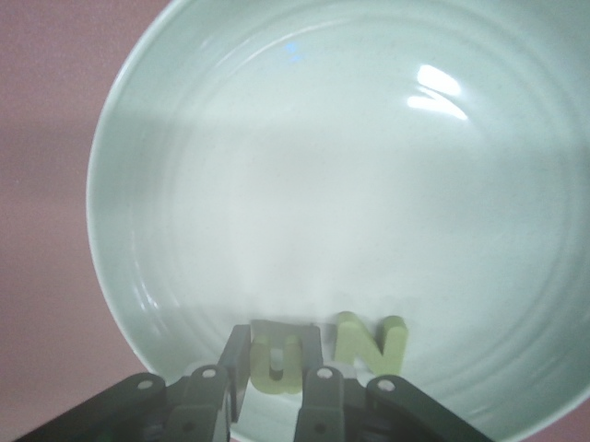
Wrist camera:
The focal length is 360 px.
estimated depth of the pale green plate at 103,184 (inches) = 4.9
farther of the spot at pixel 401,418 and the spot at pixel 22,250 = spot at pixel 22,250
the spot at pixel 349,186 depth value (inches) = 5.4
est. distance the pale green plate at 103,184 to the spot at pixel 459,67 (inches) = 5.1
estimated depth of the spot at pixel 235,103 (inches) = 5.2
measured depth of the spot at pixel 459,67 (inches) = 4.7
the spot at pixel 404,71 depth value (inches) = 4.8
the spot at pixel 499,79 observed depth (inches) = 4.7
